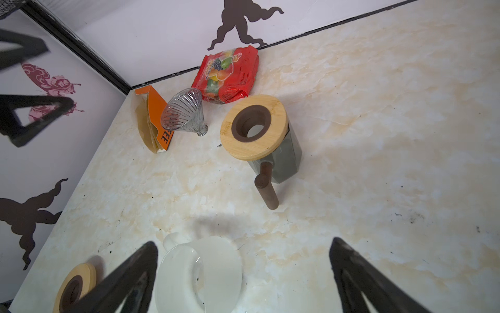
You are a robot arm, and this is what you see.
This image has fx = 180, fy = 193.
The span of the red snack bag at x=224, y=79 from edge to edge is 18.4 cm.
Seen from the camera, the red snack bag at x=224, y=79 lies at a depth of 44.1 cm.
